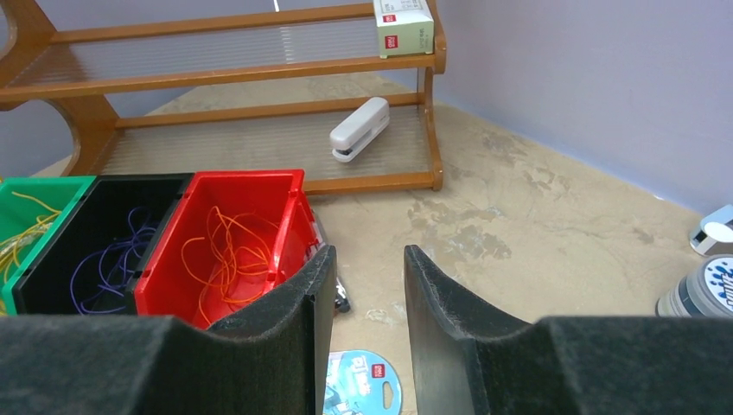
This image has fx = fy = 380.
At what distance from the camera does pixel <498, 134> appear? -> 53.2 cm
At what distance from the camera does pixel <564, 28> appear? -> 41.3 cm
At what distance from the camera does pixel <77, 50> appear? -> 45.5 cm
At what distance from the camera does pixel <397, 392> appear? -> 32.8 cm
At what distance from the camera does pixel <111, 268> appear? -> 41.6 cm
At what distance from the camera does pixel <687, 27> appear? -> 34.1 cm
